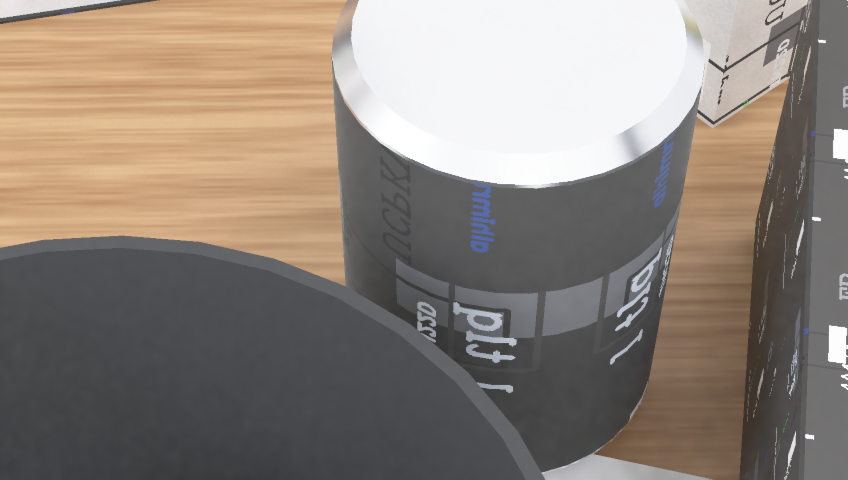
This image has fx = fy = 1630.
Q1. Let me know the depth of the can located at column 520, row 192. Measure in inches.
A1. Looks like 12 inches.

Q2. Let me know the depth of the spot at pixel column 578, row 299. Measure in inches.
A2. Looks like 13 inches.

Q3. Let me know the depth of the spot at pixel column 534, row 477. Measure in inches.
A3. Looks like 11 inches.

Q4. Let me know the depth of the spot at pixel column 773, row 453. Measure in inches.
A4. Looks like 13 inches.

Q5. Let me know the depth of the spot at pixel column 150, row 294. Measure in inches.
A5. Looks like 12 inches.

Q6. Let me know the depth of the spot at pixel column 119, row 135. Measure in inches.
A6. Looks like 18 inches.

Q7. What's the z-distance of the spot at pixel column 774, row 32 from the camera? Measure in inches.
A7. 18 inches.

